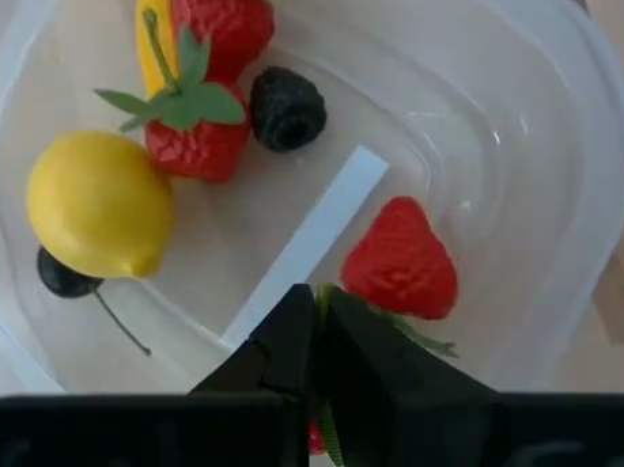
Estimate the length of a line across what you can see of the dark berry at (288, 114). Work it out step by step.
Physical span ≈ 2.5 cm
Endpoints: (279, 67), (295, 148)
Span in the image = √((295 − 279)² + (148 − 67)²) = 83 px
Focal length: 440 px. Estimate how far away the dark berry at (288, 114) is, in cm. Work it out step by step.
Depth = focal length × physical span / span in the image = 440 × 2.5 / 83 = 13.3 cm
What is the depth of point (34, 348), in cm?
19.0
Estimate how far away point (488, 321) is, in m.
0.138
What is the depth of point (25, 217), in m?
0.187
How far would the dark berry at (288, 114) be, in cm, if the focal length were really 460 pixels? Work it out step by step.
Depth = focal length × physical span / span in the image = 460 × 2.5 / 83 = 13.9 cm
